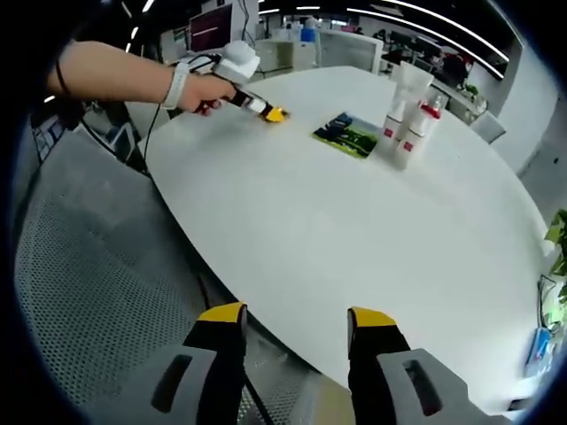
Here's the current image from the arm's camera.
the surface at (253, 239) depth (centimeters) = 22.3
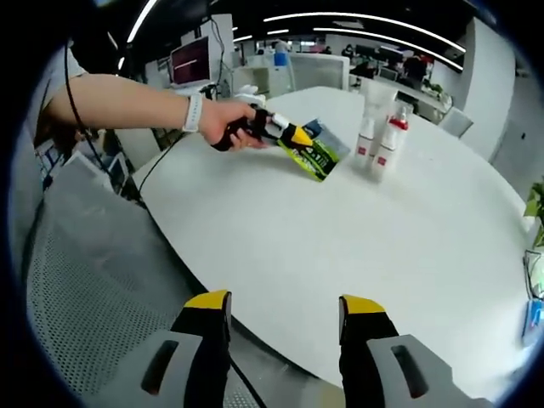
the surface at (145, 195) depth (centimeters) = 33.6
